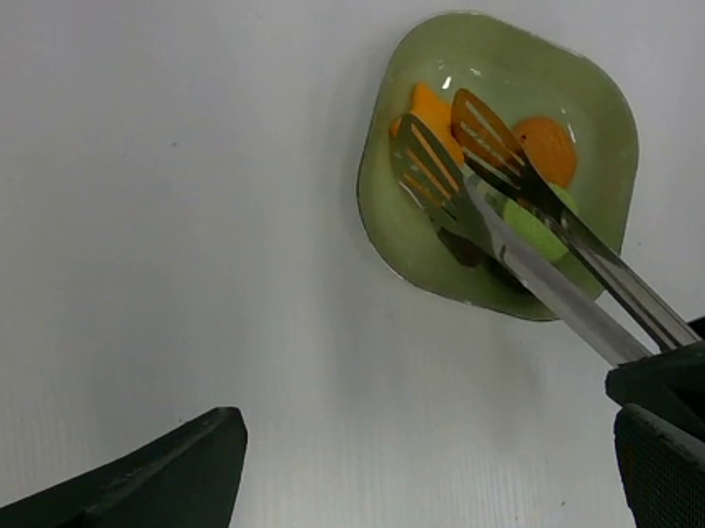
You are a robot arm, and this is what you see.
If the photo were mistakenly rotated 180 degrees and then flipped left-to-right, which side of centre would the orange round at [548, 143] be on, right or left?
right
If this photo were rotated 90 degrees clockwise, would the light green plate at [471, 51] end up nearer the bottom or top?
bottom
